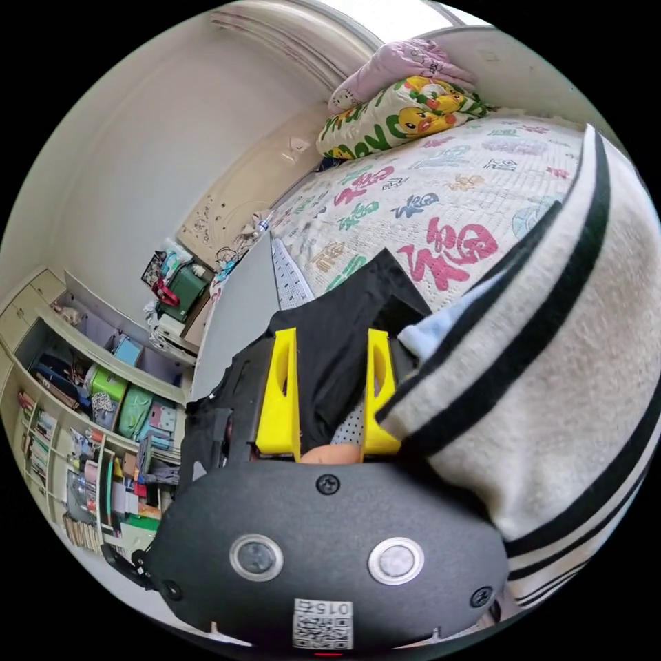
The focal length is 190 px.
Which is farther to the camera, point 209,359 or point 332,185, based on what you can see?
point 332,185

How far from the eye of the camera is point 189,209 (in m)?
1.426

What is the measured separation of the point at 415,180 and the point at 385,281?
337mm

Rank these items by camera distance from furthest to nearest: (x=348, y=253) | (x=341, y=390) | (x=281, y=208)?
(x=281, y=208) > (x=348, y=253) > (x=341, y=390)

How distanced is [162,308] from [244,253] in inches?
45.44

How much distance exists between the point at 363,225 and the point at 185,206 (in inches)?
84.36

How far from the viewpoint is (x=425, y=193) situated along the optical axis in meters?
0.301

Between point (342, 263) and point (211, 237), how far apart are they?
78.50 inches

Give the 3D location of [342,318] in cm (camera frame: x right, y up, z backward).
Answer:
(1.6, 2.0, -26.9)

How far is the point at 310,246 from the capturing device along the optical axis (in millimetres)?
493

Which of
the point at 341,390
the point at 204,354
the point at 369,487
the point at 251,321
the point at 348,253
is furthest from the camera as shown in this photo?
the point at 204,354

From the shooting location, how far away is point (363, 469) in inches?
1.82

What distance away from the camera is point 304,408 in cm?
22.4

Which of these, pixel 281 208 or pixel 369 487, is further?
pixel 281 208

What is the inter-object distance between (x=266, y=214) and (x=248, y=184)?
1.918ft

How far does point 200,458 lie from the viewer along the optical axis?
0.334 meters

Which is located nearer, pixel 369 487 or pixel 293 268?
pixel 369 487

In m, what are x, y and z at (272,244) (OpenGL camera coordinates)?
(-0.276, 0.417, -0.832)

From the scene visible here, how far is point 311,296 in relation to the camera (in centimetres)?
35.7

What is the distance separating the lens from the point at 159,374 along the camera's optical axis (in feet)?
6.567

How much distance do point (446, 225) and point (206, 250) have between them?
86.47 inches

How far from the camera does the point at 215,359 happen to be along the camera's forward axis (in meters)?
0.550

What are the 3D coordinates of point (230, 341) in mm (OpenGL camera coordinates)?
(-293, -25, -519)
